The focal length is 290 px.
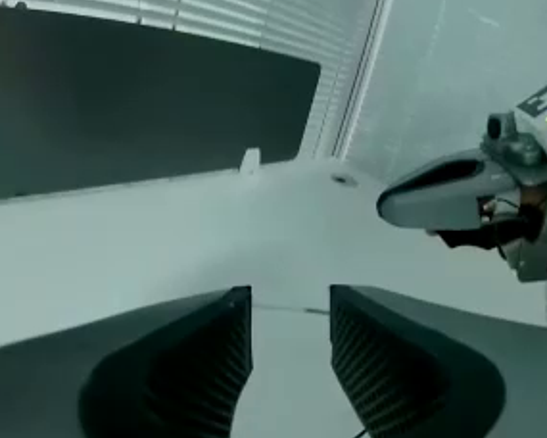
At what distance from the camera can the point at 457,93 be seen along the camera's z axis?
0.59 metres

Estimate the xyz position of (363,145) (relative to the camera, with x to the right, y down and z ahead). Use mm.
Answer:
(270, -215, 817)

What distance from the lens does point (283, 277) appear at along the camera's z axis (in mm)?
371

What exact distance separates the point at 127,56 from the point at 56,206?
229mm

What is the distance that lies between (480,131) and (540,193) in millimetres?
571

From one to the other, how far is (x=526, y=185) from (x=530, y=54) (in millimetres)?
604

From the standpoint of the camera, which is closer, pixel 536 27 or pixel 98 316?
pixel 98 316

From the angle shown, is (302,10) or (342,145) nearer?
(302,10)

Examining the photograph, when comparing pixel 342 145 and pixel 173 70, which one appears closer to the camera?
pixel 173 70

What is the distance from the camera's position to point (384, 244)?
1.583 ft

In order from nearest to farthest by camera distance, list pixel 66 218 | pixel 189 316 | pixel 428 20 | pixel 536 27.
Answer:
pixel 189 316, pixel 66 218, pixel 536 27, pixel 428 20

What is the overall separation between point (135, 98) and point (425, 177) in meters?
0.38

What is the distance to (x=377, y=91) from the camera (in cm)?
73.6

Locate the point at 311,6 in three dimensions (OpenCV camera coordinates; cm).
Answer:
(8.0, -45.5, 51.2)

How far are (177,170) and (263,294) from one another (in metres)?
0.27

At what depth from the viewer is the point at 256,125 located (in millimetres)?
544

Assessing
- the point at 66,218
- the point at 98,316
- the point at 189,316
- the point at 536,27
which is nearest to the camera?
the point at 189,316

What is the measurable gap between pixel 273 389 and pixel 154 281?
0.17 meters

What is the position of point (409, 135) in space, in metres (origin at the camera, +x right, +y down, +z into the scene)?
(0.370, -0.216, 0.709)

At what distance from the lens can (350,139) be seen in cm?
84.1

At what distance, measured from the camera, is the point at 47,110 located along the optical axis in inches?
11.64

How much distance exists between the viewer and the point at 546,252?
170mm

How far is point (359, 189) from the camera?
67.0cm
